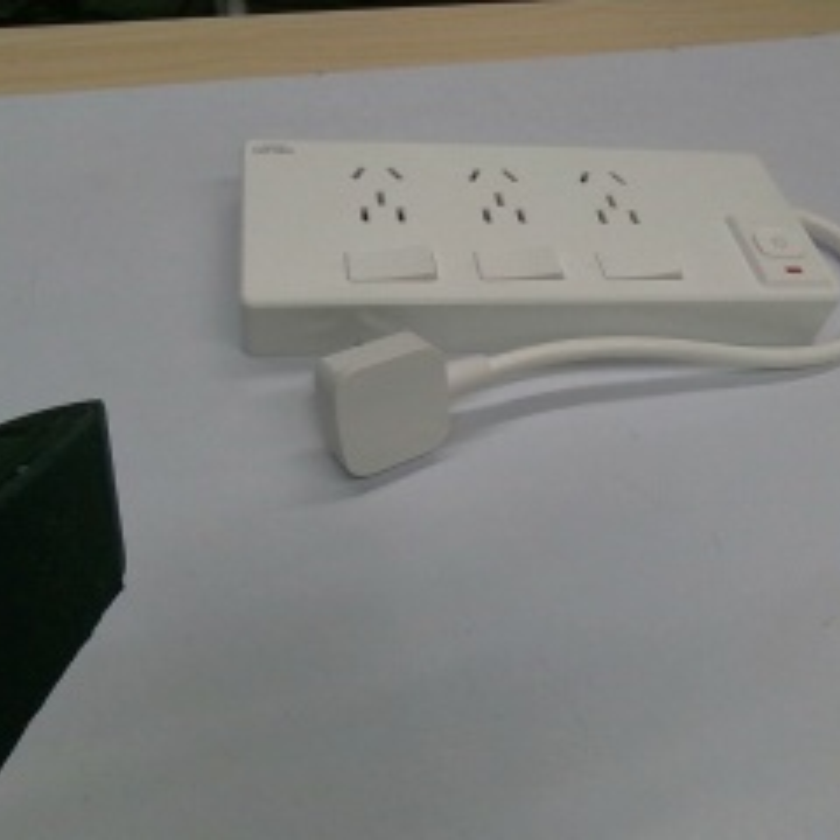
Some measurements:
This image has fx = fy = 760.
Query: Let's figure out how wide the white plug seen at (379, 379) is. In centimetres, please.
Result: 3.8 centimetres
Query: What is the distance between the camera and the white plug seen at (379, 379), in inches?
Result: 8.4 inches
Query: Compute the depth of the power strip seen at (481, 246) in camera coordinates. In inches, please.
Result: 10.4 inches
